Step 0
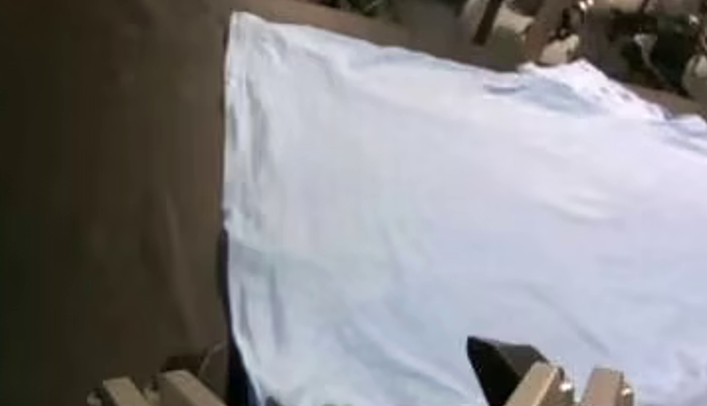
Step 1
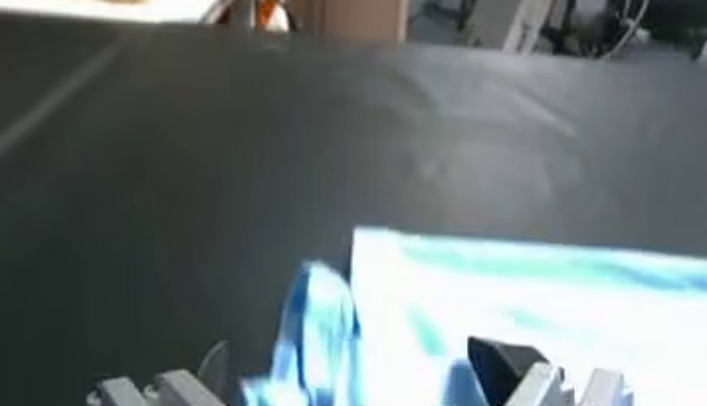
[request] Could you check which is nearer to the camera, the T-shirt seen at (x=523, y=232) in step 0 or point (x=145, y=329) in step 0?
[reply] Point (x=145, y=329) in step 0
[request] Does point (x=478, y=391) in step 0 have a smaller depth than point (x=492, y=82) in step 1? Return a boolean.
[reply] True
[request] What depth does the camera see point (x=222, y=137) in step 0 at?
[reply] 430 millimeters
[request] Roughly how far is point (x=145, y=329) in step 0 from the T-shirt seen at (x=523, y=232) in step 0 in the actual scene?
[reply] 263 millimeters
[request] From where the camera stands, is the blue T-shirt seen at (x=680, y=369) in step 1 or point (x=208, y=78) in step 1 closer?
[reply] The blue T-shirt seen at (x=680, y=369) in step 1
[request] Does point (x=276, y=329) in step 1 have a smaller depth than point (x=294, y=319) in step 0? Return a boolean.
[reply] True
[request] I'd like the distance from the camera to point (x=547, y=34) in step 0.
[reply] 1913 millimeters
